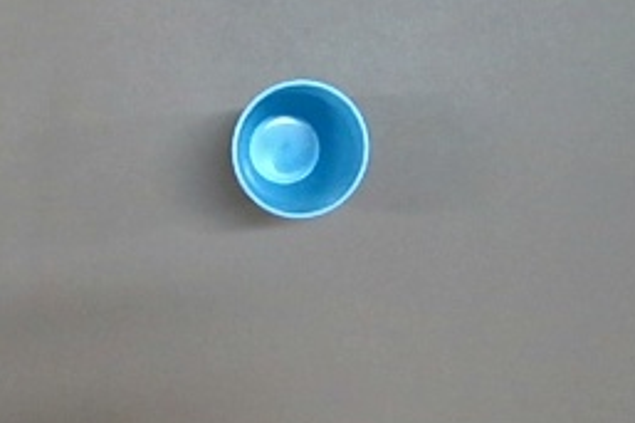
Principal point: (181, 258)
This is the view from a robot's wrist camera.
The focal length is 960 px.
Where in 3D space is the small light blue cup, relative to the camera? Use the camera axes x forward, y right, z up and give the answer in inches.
25.0, 3.1, 2.6
